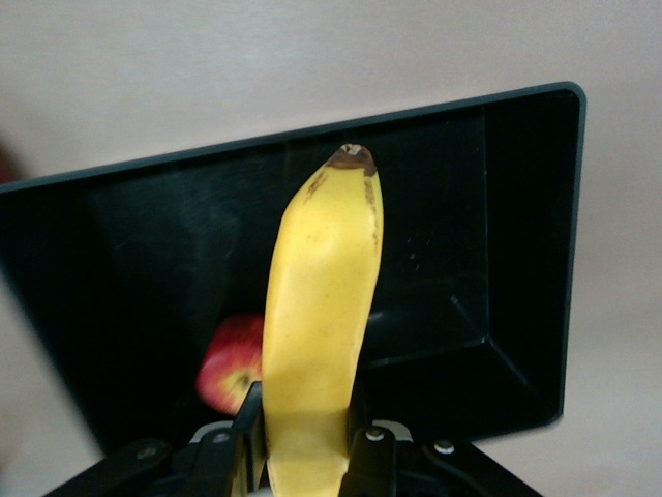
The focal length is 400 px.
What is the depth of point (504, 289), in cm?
33.8
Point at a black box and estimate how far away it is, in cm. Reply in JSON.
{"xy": [517, 260], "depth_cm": 30.8}
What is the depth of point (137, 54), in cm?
26.4
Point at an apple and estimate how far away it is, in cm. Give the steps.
Location: (233, 364)
Opposite edges: (215, 410), (254, 314)
Size in pixels = sqrt((254 - 215)^2 + (410 - 314)^2) = 104 px
True size: about 7.8 cm
Distance from the camera = focal length * true size / size in pixels = 400 * 7.8 / 104 = 30.0 cm
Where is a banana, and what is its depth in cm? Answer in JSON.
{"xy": [322, 343], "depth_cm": 12.7}
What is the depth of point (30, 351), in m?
0.34
